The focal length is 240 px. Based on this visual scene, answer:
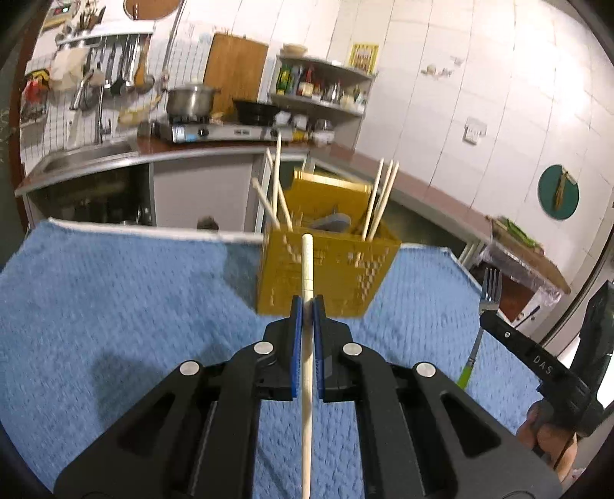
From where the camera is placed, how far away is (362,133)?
1.686m

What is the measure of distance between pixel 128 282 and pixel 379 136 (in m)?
1.785

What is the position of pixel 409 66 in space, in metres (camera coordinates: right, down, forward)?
(0.748, -1.297, 1.239)

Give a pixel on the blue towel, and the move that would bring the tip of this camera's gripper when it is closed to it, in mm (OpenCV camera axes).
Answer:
(114, 307), offset (-244, 45, 90)

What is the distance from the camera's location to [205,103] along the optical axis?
91.8 cm

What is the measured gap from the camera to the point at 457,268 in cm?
53.2

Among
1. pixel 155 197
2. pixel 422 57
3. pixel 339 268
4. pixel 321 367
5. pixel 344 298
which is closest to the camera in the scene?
pixel 321 367

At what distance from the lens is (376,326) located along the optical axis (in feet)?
1.050

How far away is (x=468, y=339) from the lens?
32.8 centimetres

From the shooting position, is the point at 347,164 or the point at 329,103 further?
the point at 329,103

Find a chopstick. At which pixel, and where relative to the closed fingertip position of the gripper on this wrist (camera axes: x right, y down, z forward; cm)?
(307, 265), offset (0.1, -2.3, 0.6)

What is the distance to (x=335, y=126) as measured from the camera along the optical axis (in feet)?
5.937

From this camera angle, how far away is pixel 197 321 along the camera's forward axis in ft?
0.831

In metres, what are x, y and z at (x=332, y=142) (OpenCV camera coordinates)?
(0.211, -0.853, 1.843)

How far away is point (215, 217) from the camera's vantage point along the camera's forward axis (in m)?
1.207

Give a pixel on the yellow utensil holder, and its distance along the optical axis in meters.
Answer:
(338,276), 0.273 meters

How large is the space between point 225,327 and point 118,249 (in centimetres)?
23.5

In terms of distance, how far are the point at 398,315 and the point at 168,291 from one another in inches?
13.46

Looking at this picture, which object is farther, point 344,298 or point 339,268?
point 344,298

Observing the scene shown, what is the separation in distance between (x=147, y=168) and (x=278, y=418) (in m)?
0.956
